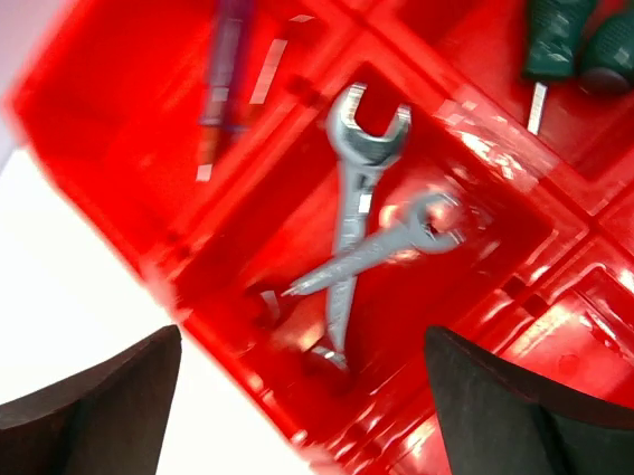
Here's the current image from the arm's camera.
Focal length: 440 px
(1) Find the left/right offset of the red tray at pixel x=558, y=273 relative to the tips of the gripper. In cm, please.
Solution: 10.0 centimeters right
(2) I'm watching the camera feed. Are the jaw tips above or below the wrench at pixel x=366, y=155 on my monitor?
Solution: Below
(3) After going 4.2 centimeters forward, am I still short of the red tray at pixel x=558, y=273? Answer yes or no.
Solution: No
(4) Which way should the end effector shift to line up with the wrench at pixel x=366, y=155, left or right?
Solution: Right
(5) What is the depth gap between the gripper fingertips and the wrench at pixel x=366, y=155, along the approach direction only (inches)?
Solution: 3.5 inches
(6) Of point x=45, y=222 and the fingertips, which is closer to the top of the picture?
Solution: Point x=45, y=222
